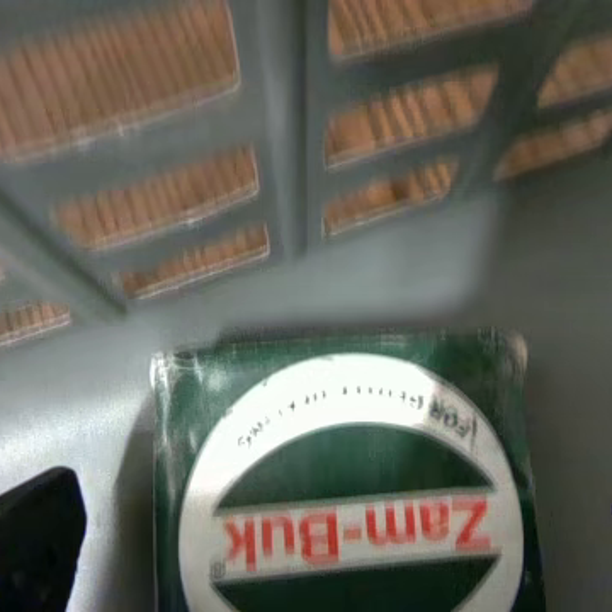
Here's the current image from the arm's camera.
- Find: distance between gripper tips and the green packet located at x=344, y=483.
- 0.008 m.
